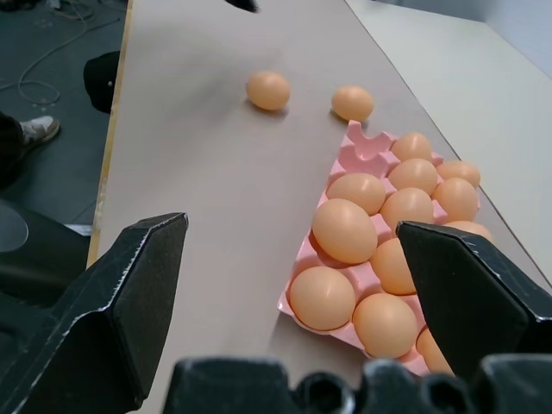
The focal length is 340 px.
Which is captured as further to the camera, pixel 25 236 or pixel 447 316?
pixel 25 236

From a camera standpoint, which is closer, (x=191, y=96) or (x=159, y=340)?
(x=159, y=340)

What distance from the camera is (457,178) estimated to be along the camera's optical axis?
302mm

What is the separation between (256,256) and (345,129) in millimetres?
202

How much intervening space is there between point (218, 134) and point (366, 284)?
7.88 inches

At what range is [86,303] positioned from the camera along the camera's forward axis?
0.056m

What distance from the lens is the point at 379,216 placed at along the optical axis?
261mm

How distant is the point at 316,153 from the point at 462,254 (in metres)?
0.283

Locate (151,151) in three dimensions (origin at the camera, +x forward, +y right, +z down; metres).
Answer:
(0.299, -0.107, -0.048)

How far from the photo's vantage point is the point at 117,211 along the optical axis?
0.251m

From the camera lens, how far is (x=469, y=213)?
0.945ft

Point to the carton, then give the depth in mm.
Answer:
(366,142), 356 mm

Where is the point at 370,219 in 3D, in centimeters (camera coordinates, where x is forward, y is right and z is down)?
(24.0, 6.8, 1.0)

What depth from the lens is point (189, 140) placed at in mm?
319

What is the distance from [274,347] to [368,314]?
0.204ft

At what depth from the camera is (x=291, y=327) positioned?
0.741ft

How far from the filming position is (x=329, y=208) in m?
0.241

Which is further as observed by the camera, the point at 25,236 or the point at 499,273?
the point at 25,236
